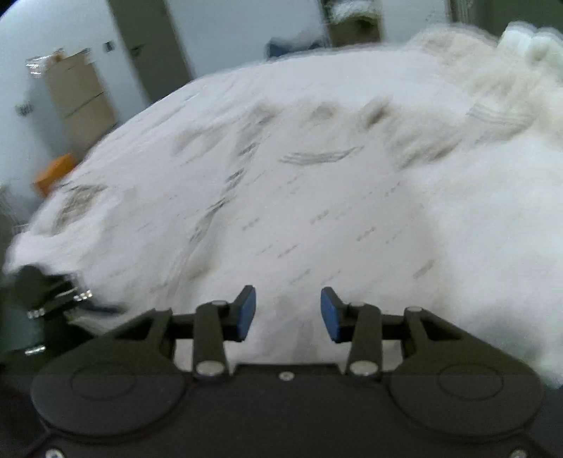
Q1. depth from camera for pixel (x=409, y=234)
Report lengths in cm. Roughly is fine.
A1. 27 centimetres

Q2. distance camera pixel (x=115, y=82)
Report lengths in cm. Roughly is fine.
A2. 164 centimetres

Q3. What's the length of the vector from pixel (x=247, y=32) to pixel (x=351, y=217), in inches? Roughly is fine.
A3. 100 inches

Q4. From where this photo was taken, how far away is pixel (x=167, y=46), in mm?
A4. 1975 millimetres

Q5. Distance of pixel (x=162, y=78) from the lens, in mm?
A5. 2060 millimetres

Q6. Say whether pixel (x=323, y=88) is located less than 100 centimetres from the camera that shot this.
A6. yes

